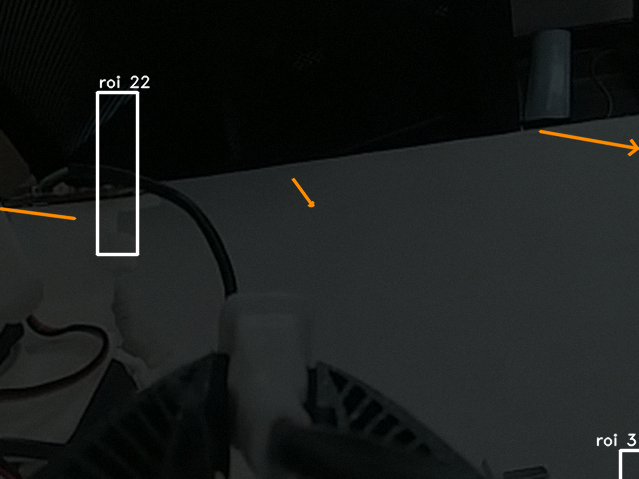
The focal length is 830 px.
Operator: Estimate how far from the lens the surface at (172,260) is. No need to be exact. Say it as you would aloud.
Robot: forty-four centimetres
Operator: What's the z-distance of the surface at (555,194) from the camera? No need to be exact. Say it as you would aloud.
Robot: forty-two centimetres
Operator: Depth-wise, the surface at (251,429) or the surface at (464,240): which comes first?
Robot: the surface at (251,429)
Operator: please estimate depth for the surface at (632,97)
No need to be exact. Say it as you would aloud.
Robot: one hundred ninety centimetres
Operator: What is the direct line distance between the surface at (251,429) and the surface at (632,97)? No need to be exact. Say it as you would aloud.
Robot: one hundred ninety-five centimetres
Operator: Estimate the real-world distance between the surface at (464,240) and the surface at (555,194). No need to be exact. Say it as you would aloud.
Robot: six centimetres
